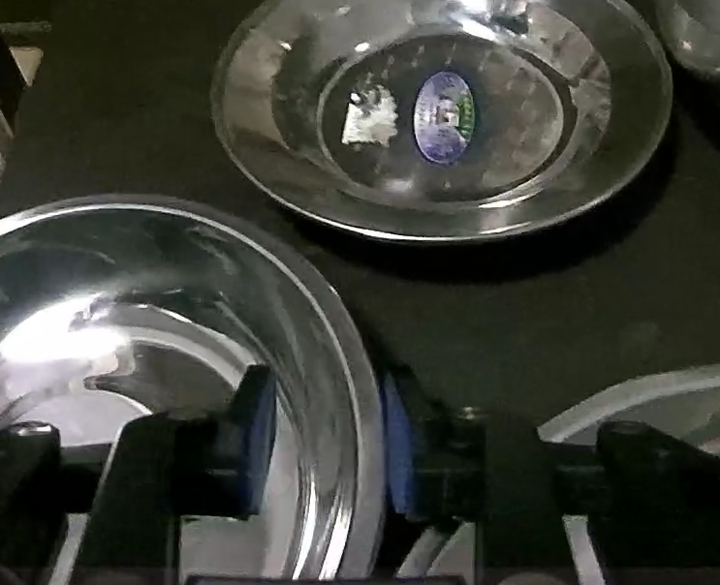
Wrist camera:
- I'd like the distance from the camera to the spot at pixel <682, 410>.
- 15 centimeters
- I'd like the distance from the camera to the spot at pixel <262, 133>.
- 23 centimeters
- I'd like the distance from the camera to the spot at pixel <656, 250>.
- 21 centimeters
- I'd like the distance from the camera to the spot at pixel <62, 178>.
- 25 centimeters
